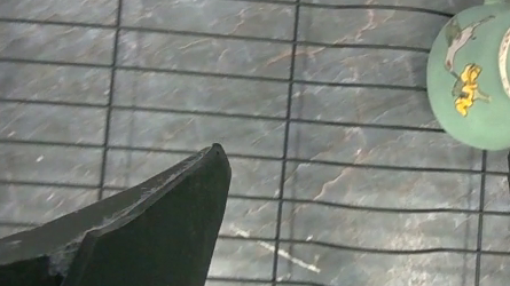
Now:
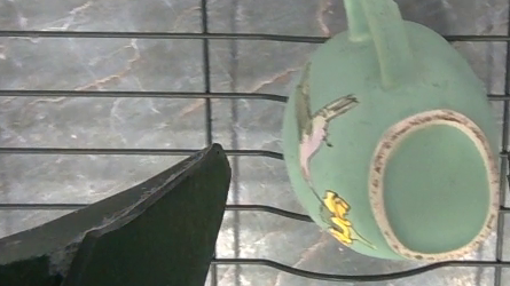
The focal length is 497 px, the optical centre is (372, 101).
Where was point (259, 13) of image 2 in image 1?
[327, 0]
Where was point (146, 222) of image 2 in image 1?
on the gripper
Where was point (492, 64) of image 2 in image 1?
hidden
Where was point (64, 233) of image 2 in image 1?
on the gripper
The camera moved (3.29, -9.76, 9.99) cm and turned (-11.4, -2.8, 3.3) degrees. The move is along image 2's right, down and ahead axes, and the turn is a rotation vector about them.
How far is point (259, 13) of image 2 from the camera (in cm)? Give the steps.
Same point in image 1: (327, 0)
Lens distortion: small
Without the rotation = (327, 0) rotated by (11.4, 2.8, -3.3) degrees = (340, -106)
Disparity in y = -106 - 13 = -119 px
Pixels from centre = -106 - 101 = -207 px
Depth = (focal length × move down - pixels from centre × move ahead) / disparity = (497 × (-9.76) - (-207) × 9.99) / (-119) = (-4850.72 - (-2067.93)) / (-119) = -2782.79 / (-119) = 23.4 cm
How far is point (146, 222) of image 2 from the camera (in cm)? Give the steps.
Same point in image 1: it moves with the camera, so can't triangulate
Estimated depth ≈ 9.5 cm
